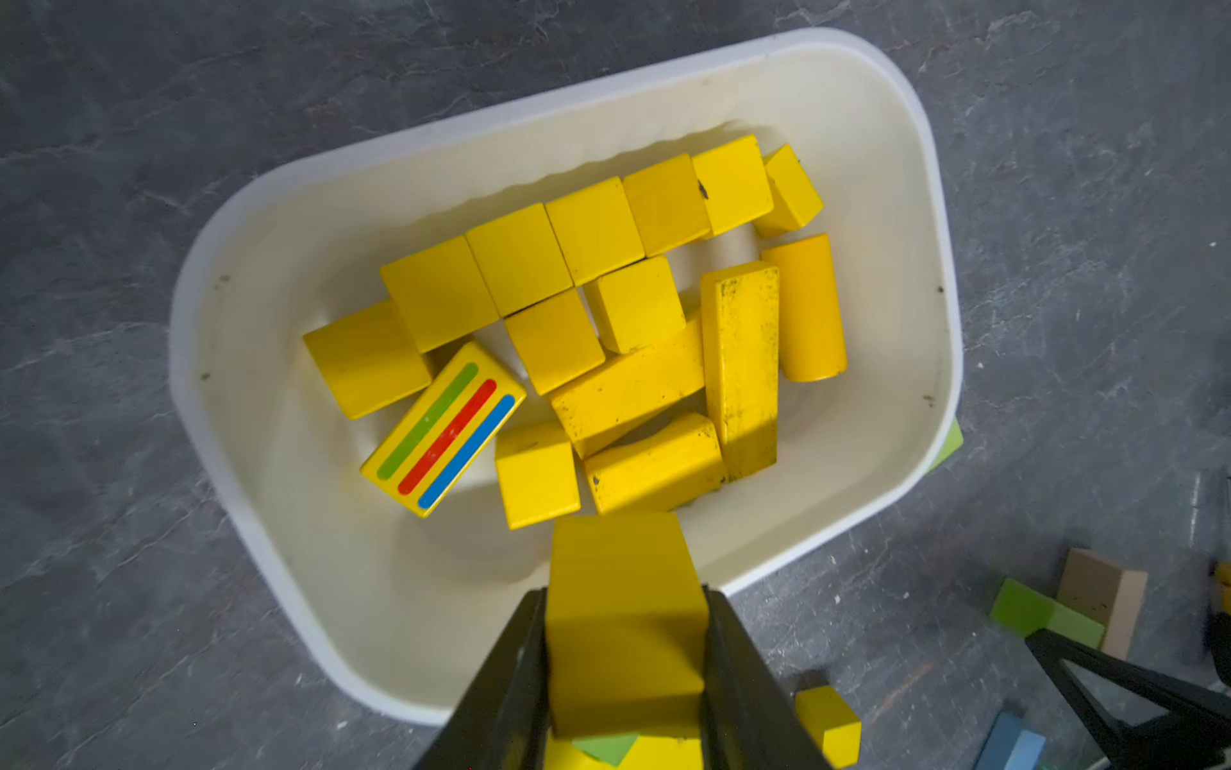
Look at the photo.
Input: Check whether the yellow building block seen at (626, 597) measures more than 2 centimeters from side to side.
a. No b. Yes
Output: b
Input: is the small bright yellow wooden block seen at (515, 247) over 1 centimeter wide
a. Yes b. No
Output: a
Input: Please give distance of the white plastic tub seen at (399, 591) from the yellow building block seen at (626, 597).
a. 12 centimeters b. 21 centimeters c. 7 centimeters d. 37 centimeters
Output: a
